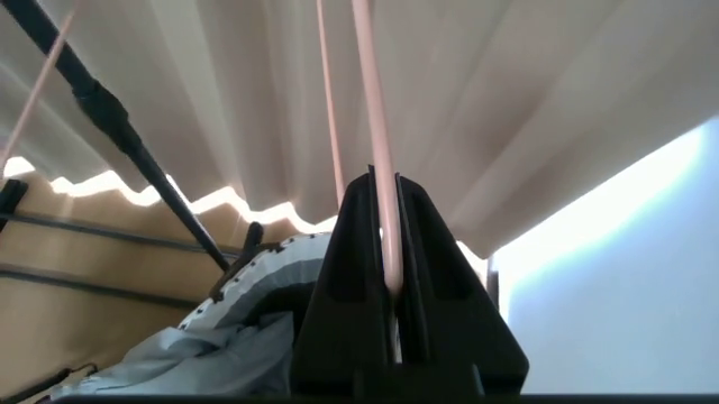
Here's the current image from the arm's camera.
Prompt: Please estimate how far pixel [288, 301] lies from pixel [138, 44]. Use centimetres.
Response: Approx. 64.6 centimetres.

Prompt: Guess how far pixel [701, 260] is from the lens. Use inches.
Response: Approx. 21.1 inches.

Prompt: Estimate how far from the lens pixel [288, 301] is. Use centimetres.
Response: Approx. 93.1 centimetres.

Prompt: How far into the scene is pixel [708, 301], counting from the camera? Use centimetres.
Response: Approx. 51.7 centimetres.

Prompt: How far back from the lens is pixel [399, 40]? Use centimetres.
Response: Approx. 59.3 centimetres.

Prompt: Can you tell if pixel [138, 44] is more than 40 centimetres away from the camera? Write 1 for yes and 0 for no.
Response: 1

